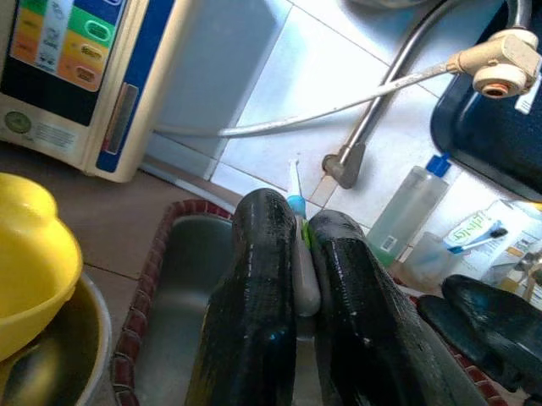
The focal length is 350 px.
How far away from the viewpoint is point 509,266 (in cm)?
59.4

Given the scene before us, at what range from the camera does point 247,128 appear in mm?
490

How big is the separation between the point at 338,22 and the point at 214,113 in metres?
0.21

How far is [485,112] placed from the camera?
49.7cm

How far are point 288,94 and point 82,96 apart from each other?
278mm

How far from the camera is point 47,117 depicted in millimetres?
294

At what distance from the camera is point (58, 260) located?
0.19 metres

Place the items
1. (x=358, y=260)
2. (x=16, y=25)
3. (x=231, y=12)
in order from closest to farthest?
(x=358, y=260)
(x=16, y=25)
(x=231, y=12)

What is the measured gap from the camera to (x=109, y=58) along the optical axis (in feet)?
0.94

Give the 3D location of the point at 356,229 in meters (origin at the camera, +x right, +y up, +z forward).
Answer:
(0.021, -0.007, 0.088)

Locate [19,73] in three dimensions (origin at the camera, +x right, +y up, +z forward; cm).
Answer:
(-20.9, 10.7, 27.7)

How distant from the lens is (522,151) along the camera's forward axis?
51.4cm

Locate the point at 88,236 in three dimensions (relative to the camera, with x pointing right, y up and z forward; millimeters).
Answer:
(-156, -28, 282)

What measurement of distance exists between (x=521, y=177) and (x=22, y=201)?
63.0 cm

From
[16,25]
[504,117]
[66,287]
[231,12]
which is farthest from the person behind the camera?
[504,117]

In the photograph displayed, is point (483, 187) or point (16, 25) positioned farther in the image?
point (483, 187)

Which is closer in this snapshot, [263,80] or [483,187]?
[263,80]

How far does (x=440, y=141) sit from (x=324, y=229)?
1.780ft

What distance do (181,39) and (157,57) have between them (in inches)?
1.08

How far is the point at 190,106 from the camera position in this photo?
0.47 meters

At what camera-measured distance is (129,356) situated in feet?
0.70

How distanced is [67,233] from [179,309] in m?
0.28
